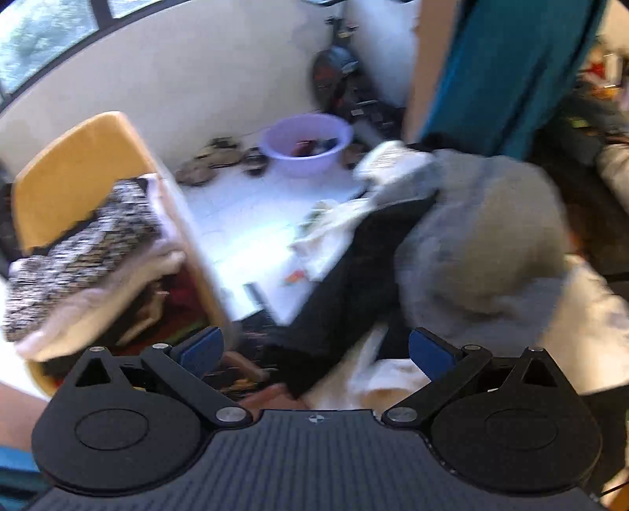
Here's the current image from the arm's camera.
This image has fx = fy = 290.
The camera sees point <388, 241> at a depth of 39.7 centimetres.
The estimated depth of point <344, 44> from the camera is 116.7 centimetres.
The estimated depth of point <557, 268> from the camera is 28.9 centimetres.
Between point <230, 15> and point <154, 179>, the greater distance from the camera belongs to point <230, 15>.
From the viewpoint of this photo, the chair @ <78, 157> is 51.8 centimetres away.
The chair @ <78, 157> and point <103, 136> sit about 8.7 centimetres from each other.
The camera is separated from point <479, 105> by 42.5 centimetres.
